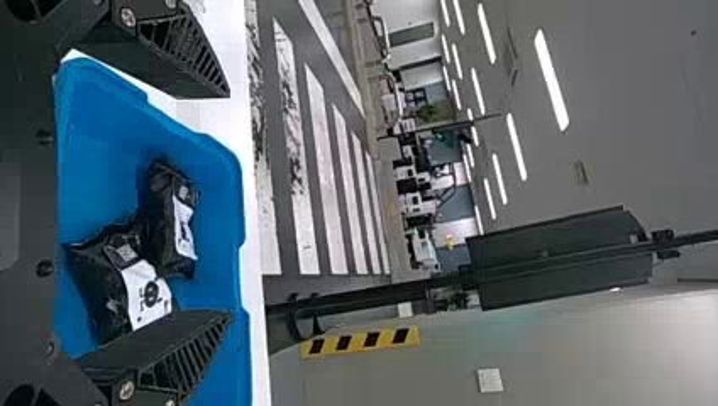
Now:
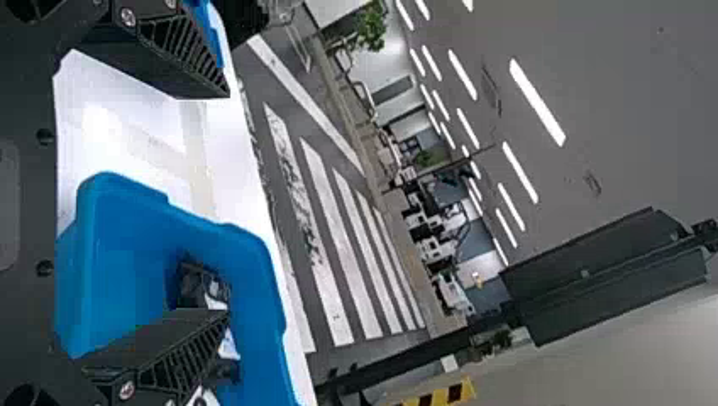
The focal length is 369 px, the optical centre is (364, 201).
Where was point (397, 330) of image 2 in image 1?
[362, 272]
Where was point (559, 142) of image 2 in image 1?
[561, 126]
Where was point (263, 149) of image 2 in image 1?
[265, 68]
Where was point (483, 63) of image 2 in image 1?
[510, 26]
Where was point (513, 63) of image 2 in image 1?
[540, 34]
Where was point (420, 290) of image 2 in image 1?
[393, 240]
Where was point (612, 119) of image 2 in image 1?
[618, 114]
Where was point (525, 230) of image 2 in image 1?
[506, 204]
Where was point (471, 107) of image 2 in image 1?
[487, 70]
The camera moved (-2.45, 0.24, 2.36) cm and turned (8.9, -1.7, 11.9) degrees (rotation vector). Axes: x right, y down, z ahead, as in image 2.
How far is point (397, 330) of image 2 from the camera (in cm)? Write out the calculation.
Match in image 1: (362, 272)
Lens distortion: small
With the camera's turn undone = (362, 272) rotated by (-8.9, 1.7, -11.9) degrees = (394, 331)
Disparity in x = 394 − 397 = -3 px, too small to triangulate
Depth ≈ 437.6 cm
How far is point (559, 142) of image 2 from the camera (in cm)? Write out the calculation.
Match in image 1: (561, 126)
Lens distortion: small
With the camera's turn undone = (561, 126) rotated by (-8.9, 1.7, -11.9) degrees = (556, 144)
Disparity in x = 556 − 559 = -3 px, too small to triangulate
Depth ≈ 440.3 cm
